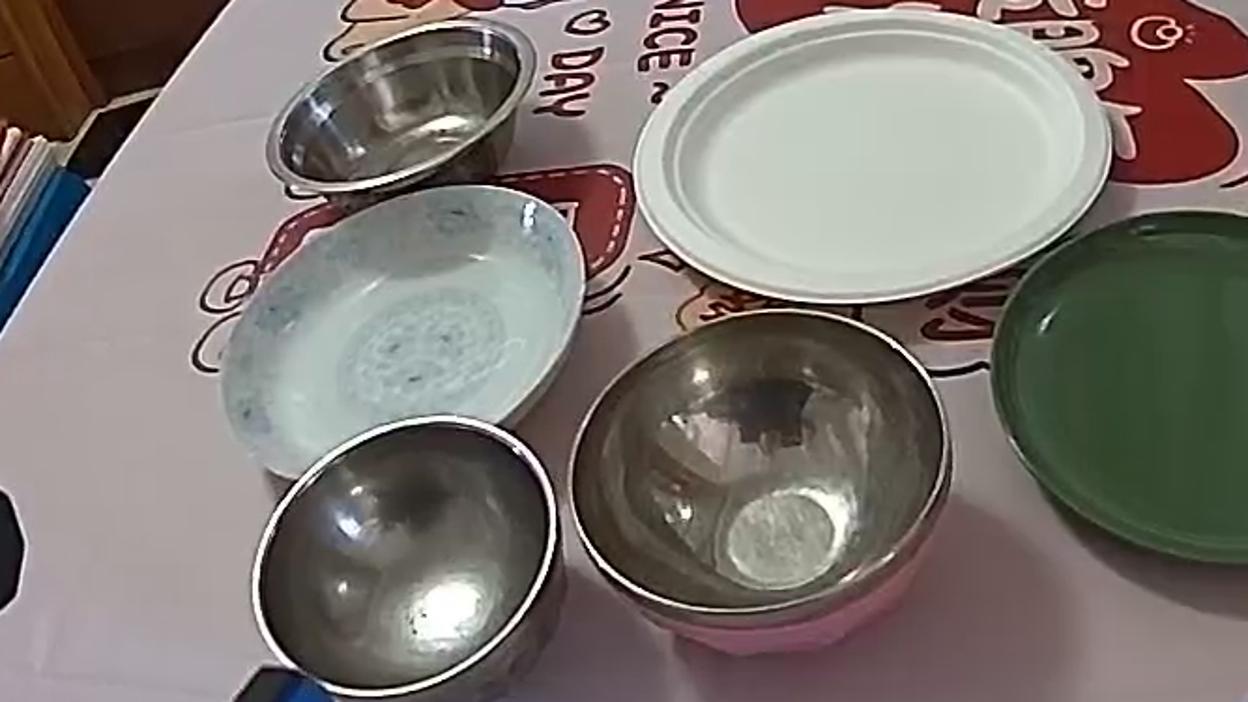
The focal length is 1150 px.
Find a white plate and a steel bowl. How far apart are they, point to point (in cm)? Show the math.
White plate: pixel (854, 158), depth ≈ 55.1 cm
Steel bowl: pixel (760, 487), depth ≈ 39.6 cm
Offset across the image ≈ 14.7 cm
Depth offset = 55.1 - 39.6 = 15.5 cm
Total distance = sqrt(offset across the image^2 + depth offset^2) = sqrt(14.7^2 + 15.5^2) = 21.4 cm
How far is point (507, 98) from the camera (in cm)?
59.0
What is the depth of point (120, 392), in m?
0.52
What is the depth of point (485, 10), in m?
0.71
